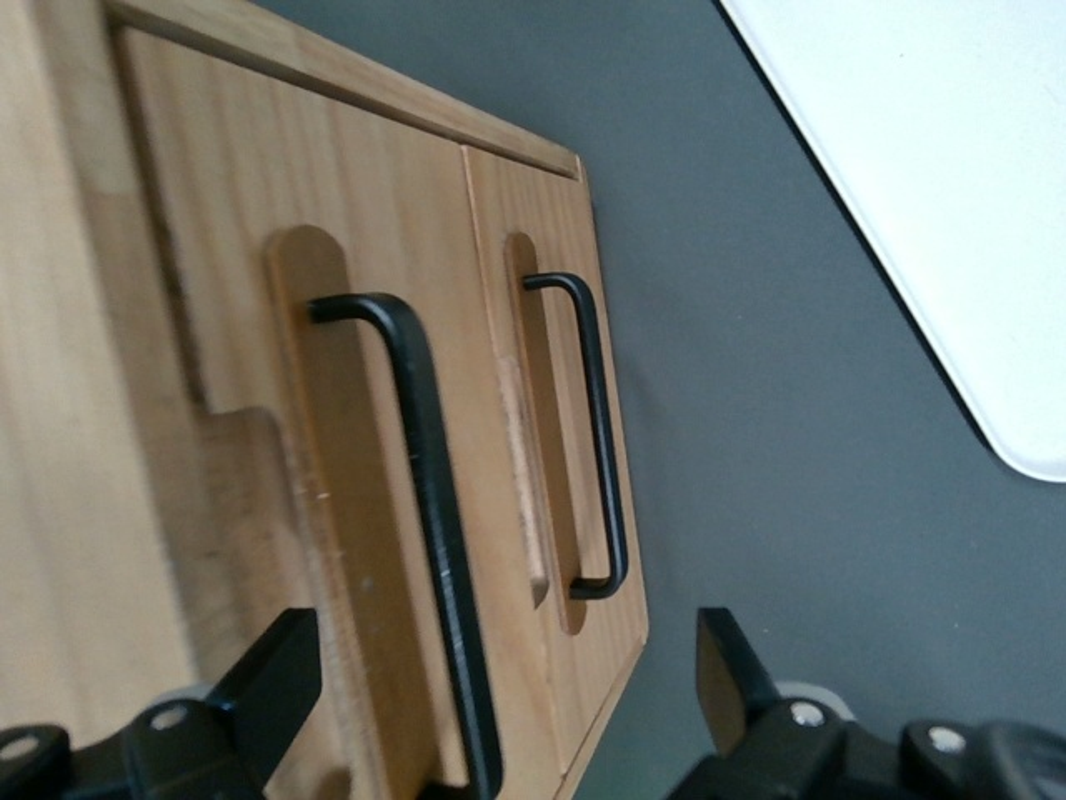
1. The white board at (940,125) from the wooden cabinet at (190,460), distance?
About 15.1 in.
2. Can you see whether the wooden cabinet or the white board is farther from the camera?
The white board.
